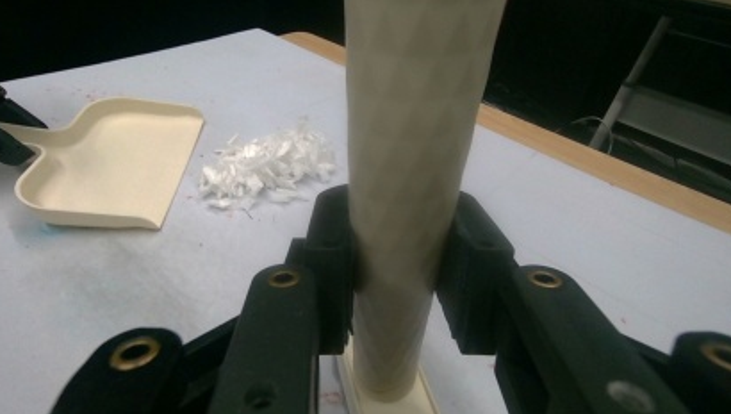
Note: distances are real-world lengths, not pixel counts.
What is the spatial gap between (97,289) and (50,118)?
0.263m

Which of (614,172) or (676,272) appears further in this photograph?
(614,172)

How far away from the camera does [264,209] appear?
324mm

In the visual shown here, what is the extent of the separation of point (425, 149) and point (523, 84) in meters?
2.089

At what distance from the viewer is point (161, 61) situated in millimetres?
535

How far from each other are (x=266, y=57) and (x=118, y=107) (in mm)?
241

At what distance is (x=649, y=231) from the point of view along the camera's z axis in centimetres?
33.9

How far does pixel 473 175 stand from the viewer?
0.384 m

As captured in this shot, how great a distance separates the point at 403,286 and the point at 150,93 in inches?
19.02

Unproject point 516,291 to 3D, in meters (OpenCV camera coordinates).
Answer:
(0.027, 0.015, 0.069)

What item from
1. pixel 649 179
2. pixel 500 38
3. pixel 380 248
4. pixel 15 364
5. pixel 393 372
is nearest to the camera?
pixel 380 248

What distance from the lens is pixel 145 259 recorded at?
274 millimetres

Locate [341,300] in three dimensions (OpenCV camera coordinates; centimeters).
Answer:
(-0.5, 1.9, 7.8)

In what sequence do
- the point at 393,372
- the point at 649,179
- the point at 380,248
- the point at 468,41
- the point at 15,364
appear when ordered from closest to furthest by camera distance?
the point at 468,41 → the point at 380,248 → the point at 393,372 → the point at 15,364 → the point at 649,179

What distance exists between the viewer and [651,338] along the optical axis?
25.9 centimetres

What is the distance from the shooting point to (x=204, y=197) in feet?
1.086

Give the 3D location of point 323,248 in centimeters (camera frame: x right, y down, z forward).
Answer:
(-0.8, 0.8, 7.6)

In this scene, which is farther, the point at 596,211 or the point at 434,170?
the point at 596,211

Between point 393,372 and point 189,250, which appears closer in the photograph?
point 393,372

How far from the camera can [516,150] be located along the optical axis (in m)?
0.425

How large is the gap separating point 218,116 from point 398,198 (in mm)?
411

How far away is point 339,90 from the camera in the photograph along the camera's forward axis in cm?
51.2

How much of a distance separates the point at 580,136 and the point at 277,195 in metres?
1.704
